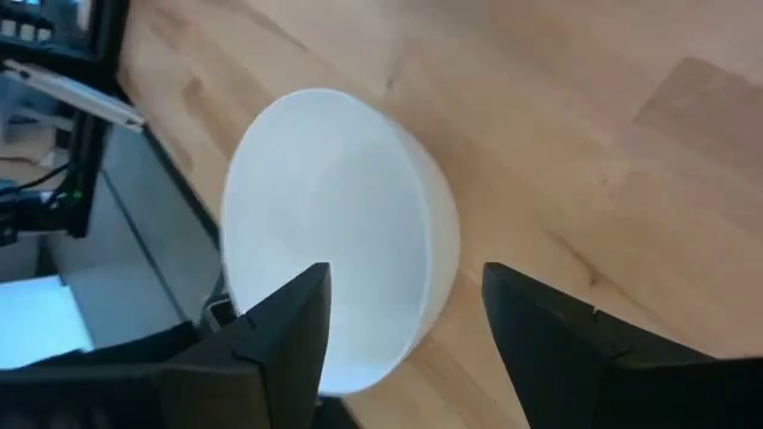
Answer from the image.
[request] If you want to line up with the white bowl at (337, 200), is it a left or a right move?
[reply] left
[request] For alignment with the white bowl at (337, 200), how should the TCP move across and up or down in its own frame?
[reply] 1.5 inches left, 1.2 inches down
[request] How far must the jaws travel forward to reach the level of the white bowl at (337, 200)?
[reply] 6.1 inches
